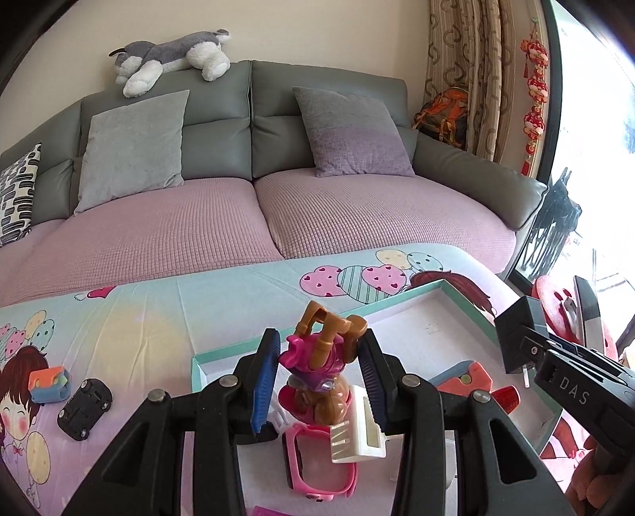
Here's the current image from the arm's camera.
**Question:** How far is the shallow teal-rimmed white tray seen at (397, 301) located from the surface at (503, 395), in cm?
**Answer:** About 15.0 centimeters

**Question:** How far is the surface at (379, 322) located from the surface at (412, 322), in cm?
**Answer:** About 4.0 centimeters

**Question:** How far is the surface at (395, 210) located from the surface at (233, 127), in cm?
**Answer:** About 65.3 centimeters

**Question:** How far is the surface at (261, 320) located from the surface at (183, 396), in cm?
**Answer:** About 17.7 centimeters

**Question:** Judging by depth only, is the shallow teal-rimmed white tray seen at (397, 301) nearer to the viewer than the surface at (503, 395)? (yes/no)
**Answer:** No

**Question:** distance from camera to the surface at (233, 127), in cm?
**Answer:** About 73.5 centimeters

